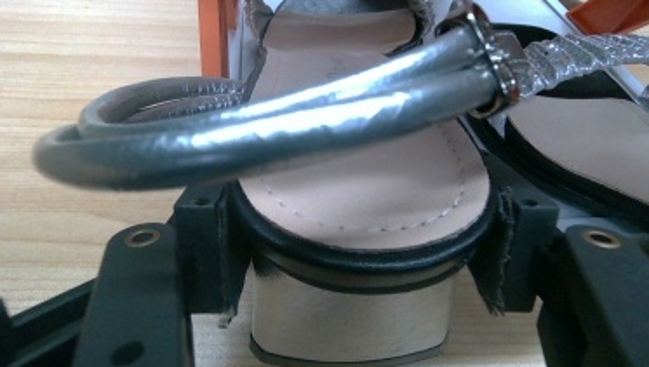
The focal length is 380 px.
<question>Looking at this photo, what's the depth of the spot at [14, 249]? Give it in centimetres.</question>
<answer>roughly 13.4 cm</answer>
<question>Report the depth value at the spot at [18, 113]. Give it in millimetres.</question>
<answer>roughly 171 mm</answer>
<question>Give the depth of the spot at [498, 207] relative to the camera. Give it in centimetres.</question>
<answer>roughly 8.1 cm</answer>
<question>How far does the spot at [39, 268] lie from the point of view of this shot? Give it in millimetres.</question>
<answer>roughly 131 mm</answer>
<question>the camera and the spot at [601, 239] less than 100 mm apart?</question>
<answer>yes</answer>
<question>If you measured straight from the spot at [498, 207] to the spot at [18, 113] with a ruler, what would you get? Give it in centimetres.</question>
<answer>roughly 20.2 cm</answer>
